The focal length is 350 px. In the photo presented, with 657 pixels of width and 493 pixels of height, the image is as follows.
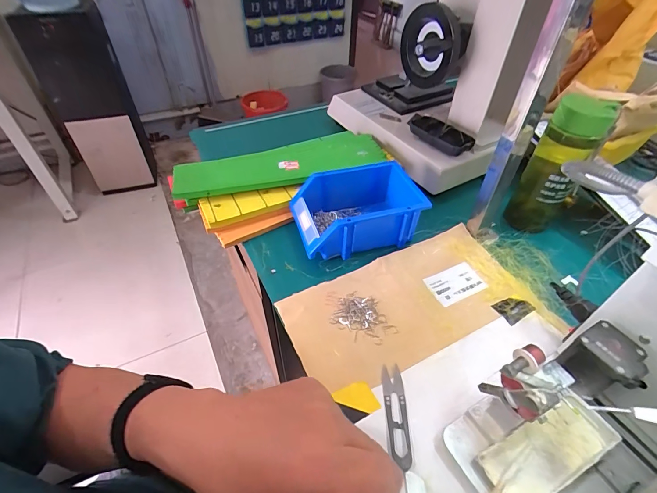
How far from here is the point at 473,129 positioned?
617 mm

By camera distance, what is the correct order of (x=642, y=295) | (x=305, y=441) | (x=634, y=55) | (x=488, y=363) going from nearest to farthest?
(x=305, y=441)
(x=642, y=295)
(x=488, y=363)
(x=634, y=55)

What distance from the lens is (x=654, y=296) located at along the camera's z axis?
0.946 ft

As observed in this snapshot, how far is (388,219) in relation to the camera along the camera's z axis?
487 millimetres

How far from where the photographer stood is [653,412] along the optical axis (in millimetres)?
204

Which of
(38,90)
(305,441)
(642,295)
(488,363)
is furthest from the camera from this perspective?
(38,90)

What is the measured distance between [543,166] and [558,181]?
0.122 feet

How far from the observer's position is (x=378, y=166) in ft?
1.85

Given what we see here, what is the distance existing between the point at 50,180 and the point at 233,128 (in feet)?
4.26

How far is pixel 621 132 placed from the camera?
581 mm

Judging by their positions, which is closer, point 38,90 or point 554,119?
point 554,119

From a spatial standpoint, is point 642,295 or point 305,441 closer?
point 305,441

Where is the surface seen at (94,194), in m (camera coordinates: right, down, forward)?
(-1.347, -0.302, 2.006)

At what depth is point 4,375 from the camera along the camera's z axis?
0.908 feet

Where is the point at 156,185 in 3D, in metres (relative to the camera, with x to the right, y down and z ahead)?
(-1.026, -0.362, 2.071)

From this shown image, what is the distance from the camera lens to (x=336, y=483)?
0.19 m

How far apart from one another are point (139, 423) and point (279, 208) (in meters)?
0.37

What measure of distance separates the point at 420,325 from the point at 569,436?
173mm

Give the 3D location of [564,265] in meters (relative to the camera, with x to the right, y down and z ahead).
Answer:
(0.352, 0.028, 0.518)

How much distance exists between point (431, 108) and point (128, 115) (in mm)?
1582

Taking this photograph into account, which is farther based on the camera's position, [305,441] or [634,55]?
[634,55]

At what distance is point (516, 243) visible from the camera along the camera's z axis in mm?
536

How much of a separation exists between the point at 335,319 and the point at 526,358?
0.23 meters
